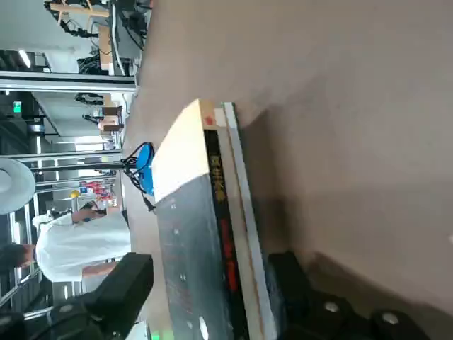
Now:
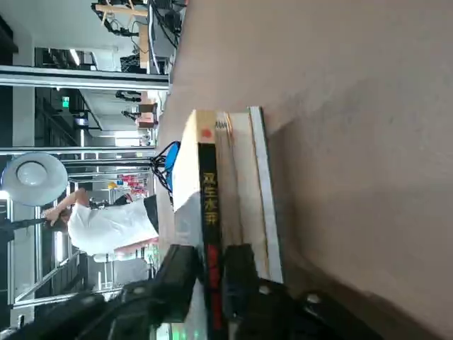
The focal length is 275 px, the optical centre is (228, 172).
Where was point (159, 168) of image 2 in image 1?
[131, 170]
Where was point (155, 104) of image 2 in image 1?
[119, 107]
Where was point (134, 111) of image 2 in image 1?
[96, 115]
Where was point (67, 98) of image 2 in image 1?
[19, 103]
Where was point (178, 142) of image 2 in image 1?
[150, 143]
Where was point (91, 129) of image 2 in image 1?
[48, 136]
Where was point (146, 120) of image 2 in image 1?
[111, 123]
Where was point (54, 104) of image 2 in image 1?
[4, 110]
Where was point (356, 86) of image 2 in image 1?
[314, 81]
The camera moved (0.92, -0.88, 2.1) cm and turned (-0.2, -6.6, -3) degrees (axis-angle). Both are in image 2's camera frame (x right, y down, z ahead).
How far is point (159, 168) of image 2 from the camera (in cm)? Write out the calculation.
Same point in image 1: (131, 170)
Lens distortion: small
With the camera's turn undone = (131, 170) rotated by (0.2, 6.6, 3) degrees = (166, 165)
Disparity in x = 166 − 159 = 7 px, too small to triangulate
Estimated depth ≈ 76.0 cm
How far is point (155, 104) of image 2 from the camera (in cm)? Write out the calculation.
Same point in image 1: (119, 107)
Lens distortion: small
With the camera's turn undone = (119, 107) rotated by (0.2, 6.6, 3) degrees = (158, 104)
Disparity in x = 158 − 155 = 3 px, too small to triangulate
Estimated depth ≈ 173.6 cm
